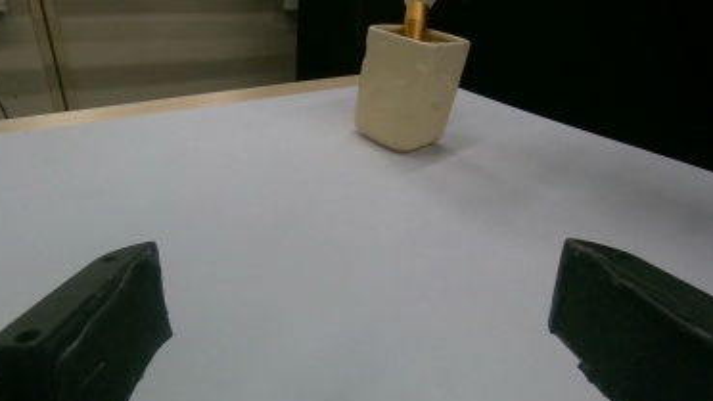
- Does a 20 centimetres opening suffice to grasp the cup across its width? (yes/no)
- yes
